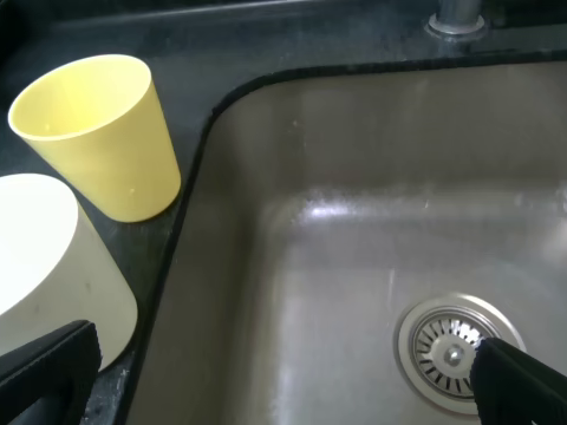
Figure out the distance from the fingertips to the drain at (x=449, y=344). I need it in millimeters.
332 mm.
is the gripper right of the white cup at (x=11, y=272)
Write 1 for yes and 0 for no.
1
Vertical misalignment, gripper frame, to the yellow cup at (x=103, y=133): how much and which way? I need it in millimeters.
That's 17 mm up, gripper frame.
Which way, and how far, should the hand shift sideways to be centered on the yellow cup at (x=103, y=133)? I need it in millimeters.
I'd say 95 mm to the left.
What distance along the pointing axis separates the jaws from the yellow cup at (x=103, y=133)? I need it in millimeters.
119 mm along the approach axis.
